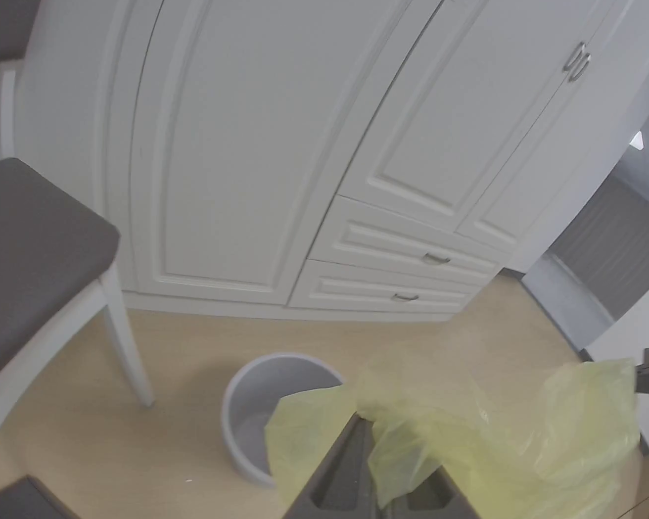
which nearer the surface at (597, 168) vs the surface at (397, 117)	The surface at (397, 117)
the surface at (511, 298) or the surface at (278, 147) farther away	The surface at (511, 298)
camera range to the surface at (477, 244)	29.8 inches
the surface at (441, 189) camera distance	23.1 inches
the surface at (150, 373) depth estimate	21.0 inches
